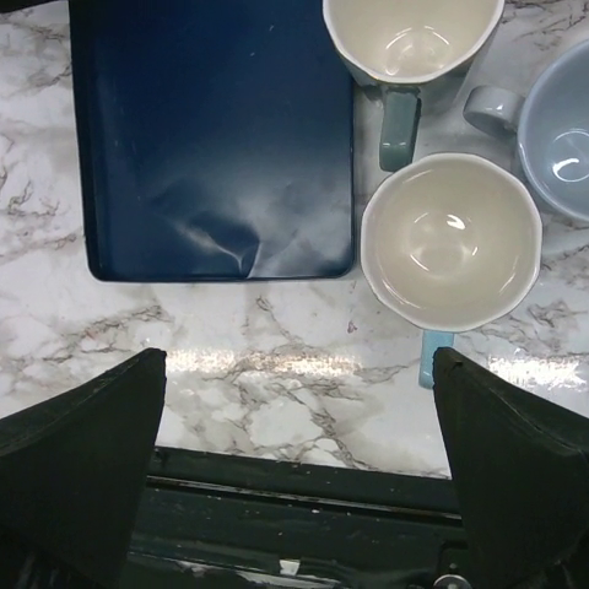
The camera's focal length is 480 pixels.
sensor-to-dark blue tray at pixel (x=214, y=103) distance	35.2 cm
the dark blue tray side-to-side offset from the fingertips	left 6.8 cm
